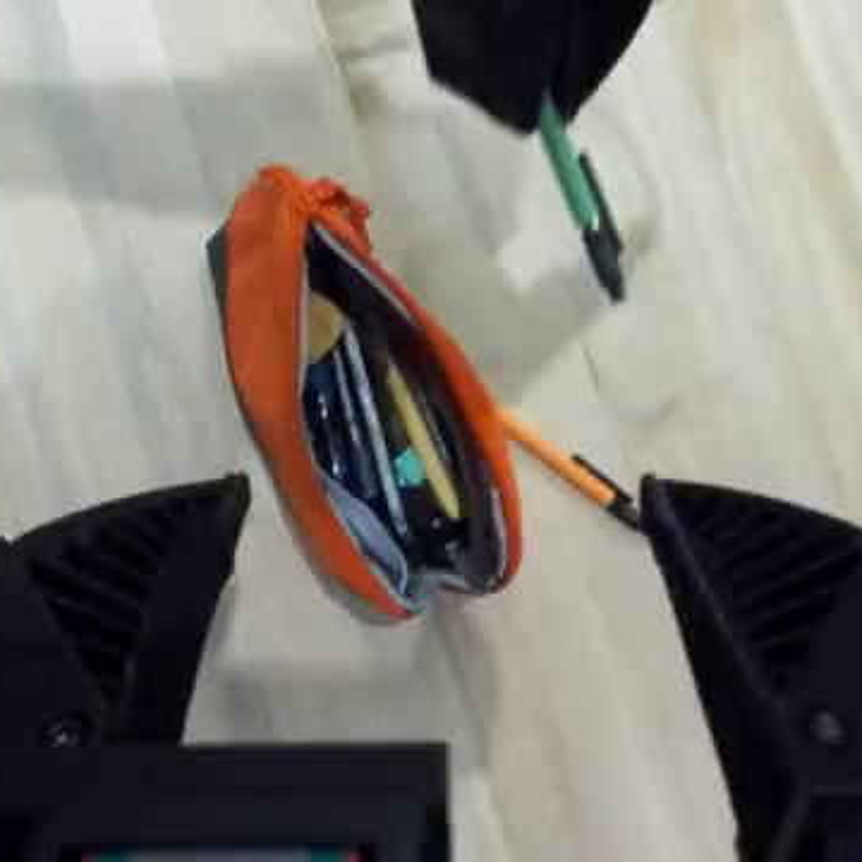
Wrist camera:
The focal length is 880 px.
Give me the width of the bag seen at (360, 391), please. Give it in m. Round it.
0.10 m.
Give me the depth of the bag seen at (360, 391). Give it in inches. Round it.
17 in.
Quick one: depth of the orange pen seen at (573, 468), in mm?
490 mm.
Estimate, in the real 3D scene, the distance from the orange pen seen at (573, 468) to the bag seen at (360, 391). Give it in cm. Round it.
13 cm.
